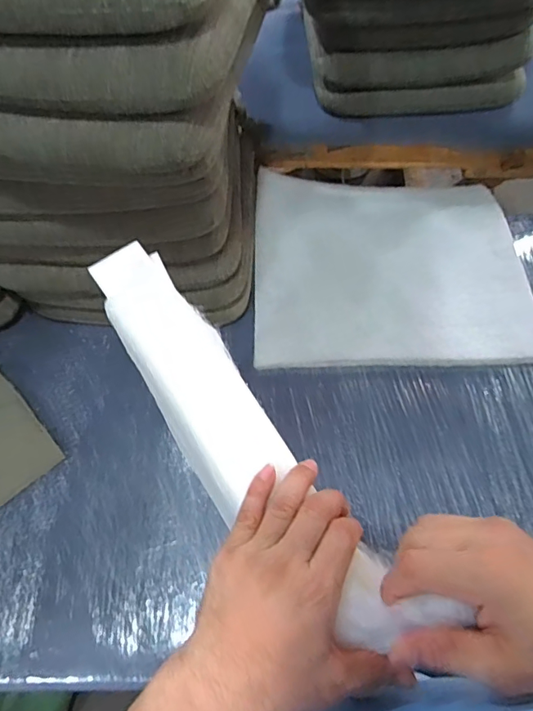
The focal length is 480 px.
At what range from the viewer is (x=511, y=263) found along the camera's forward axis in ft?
3.293

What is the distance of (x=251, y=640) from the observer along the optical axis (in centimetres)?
29.4

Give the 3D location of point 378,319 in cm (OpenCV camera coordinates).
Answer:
(21.5, -6.9, 93.3)

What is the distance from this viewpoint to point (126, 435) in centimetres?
86.2

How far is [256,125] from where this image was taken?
40.74 inches

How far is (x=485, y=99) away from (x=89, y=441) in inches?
41.20

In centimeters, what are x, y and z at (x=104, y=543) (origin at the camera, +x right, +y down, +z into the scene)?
(-26.1, 30.2, 77.8)

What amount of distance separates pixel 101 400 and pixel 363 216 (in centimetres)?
67.4

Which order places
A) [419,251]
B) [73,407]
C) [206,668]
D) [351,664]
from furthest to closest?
[419,251] → [73,407] → [351,664] → [206,668]

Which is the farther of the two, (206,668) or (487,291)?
(487,291)

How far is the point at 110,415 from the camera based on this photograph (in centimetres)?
88.0

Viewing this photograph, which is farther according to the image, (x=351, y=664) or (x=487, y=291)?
(x=487, y=291)

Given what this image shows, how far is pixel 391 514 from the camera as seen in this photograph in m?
0.792

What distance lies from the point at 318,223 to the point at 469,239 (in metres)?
0.319

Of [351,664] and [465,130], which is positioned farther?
[465,130]

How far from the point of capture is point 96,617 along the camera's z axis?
0.730 m

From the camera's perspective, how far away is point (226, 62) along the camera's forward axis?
20.02 inches

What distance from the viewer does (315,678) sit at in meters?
0.297

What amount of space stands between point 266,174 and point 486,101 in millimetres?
487

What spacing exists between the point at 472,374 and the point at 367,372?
7.85 inches

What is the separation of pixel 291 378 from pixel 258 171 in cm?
50.9

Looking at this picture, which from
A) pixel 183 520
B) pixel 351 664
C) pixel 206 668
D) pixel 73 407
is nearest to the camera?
pixel 206 668

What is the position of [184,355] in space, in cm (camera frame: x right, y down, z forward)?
(-7.2, 0.0, 42.7)
